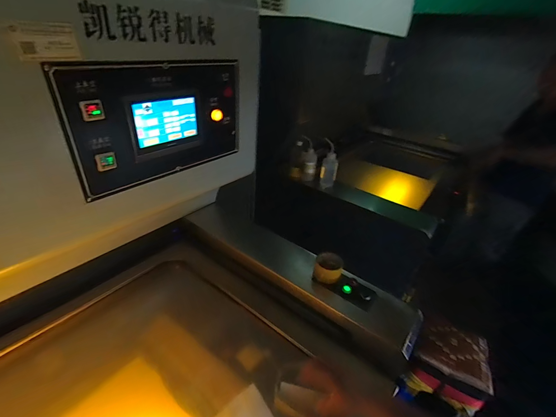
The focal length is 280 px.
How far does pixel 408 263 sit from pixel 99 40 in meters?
1.378

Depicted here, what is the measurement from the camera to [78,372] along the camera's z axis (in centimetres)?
78.7

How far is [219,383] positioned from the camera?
0.847 meters

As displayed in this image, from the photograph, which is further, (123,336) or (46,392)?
(123,336)

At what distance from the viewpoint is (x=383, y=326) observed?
745 millimetres

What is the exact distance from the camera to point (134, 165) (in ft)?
2.010

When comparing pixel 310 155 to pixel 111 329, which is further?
pixel 310 155

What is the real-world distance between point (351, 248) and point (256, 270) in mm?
873

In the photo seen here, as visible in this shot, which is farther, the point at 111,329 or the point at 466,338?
the point at 466,338

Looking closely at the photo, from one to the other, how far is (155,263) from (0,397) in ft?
1.568

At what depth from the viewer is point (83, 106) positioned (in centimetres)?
50.1

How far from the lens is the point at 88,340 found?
83.5 cm

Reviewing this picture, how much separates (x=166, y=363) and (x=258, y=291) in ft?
1.179

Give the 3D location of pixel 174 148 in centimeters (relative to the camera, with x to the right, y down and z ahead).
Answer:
(-25.5, -14.7, 68.6)

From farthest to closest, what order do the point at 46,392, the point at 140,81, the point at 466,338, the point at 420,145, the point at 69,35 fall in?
the point at 420,145
the point at 466,338
the point at 46,392
the point at 140,81
the point at 69,35

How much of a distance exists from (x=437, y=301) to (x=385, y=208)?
19.70 inches

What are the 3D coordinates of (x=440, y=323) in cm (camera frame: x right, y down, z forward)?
(76.2, 53.9, 130.7)

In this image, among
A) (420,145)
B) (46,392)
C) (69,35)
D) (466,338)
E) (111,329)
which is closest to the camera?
(69,35)

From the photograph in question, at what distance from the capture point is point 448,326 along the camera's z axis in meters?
1.296

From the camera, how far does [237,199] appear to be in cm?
155.0

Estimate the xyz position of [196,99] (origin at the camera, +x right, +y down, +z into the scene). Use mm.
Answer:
(-200, -267, 684)

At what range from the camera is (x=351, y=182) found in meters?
1.651

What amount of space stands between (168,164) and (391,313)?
0.708 m
